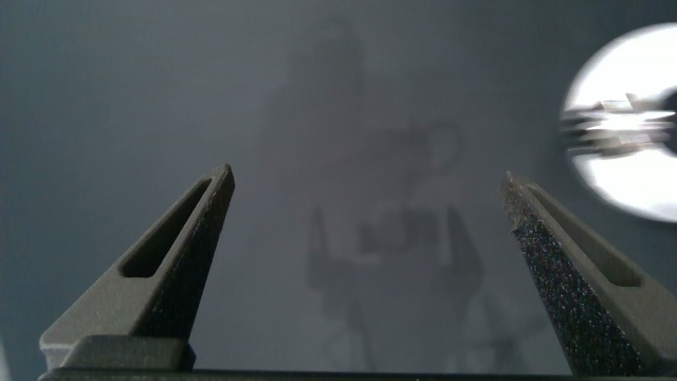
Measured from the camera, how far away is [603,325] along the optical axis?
0.242ft

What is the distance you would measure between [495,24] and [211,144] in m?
0.245

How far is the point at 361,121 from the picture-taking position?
0.270 m

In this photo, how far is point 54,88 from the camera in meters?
0.313

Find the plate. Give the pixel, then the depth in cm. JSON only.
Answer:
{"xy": [624, 121], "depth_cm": 22.1}

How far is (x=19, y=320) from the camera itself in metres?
0.309

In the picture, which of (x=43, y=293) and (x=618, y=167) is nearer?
(x=618, y=167)

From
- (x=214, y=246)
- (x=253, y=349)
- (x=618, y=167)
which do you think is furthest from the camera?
(x=253, y=349)

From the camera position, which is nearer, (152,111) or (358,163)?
(358,163)

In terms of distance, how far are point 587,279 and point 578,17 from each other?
10.12 inches

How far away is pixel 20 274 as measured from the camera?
0.310 metres

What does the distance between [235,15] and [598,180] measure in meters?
0.308

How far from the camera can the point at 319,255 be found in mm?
272

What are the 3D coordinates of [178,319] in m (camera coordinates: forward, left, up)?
(0.081, 0.038, -0.031)

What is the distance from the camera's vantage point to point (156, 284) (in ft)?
0.243

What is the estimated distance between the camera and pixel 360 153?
26.9 cm

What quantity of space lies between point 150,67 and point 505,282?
0.340 metres

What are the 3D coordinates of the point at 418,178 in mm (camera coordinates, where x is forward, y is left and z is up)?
(262, -61, 9)
